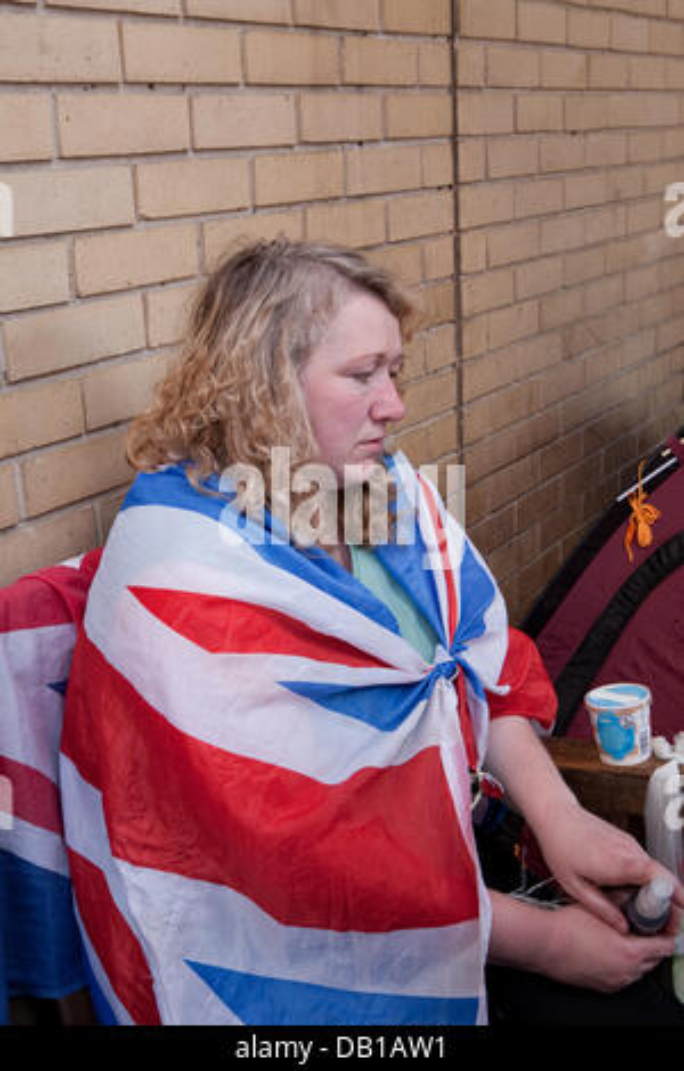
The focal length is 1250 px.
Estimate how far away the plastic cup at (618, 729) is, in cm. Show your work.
Opposite edges: (619, 682), (619, 767)
Real span ≈ 11.3 cm
Span in the image = 767 - 682 = 85 px
Depth = focal length * real span / span in the image = 1250 * 11.3 / 85 = 166.2 cm
